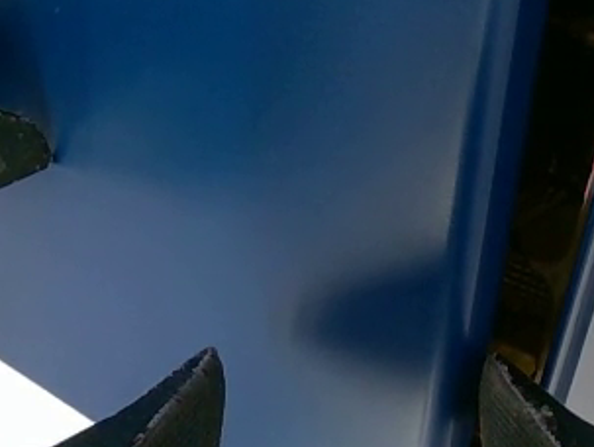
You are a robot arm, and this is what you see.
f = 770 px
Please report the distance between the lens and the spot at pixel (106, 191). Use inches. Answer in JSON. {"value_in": 7.5}
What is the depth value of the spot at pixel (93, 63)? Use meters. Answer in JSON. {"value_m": 0.186}
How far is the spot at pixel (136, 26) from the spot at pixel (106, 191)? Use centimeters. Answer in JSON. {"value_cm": 4.1}
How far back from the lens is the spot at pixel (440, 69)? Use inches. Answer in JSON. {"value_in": 4.8}
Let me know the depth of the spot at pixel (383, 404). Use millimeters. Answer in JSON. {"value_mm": 143}
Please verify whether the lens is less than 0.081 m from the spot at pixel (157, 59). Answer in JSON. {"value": false}
